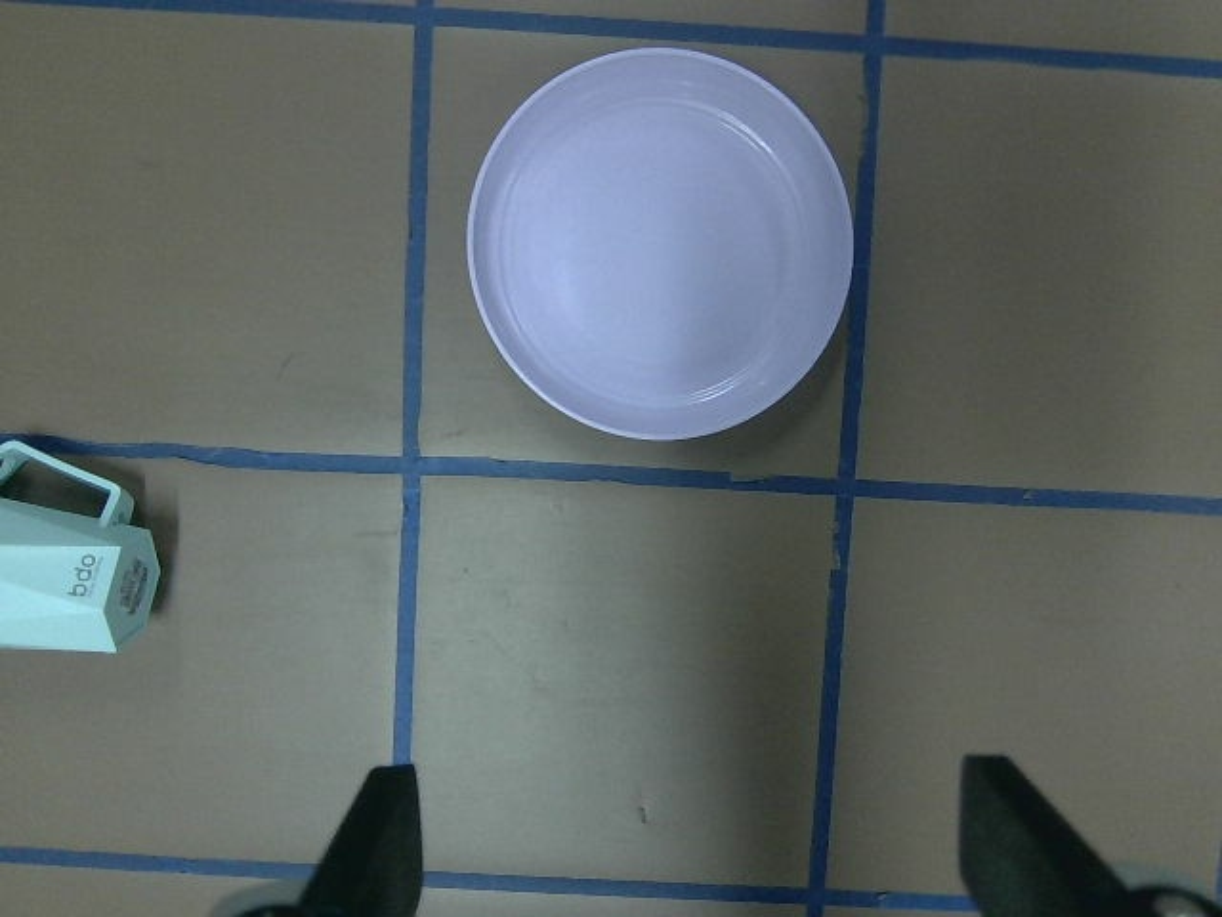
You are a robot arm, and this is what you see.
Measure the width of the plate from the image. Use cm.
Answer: 20.1 cm.
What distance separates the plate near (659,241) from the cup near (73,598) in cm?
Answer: 34.7 cm.
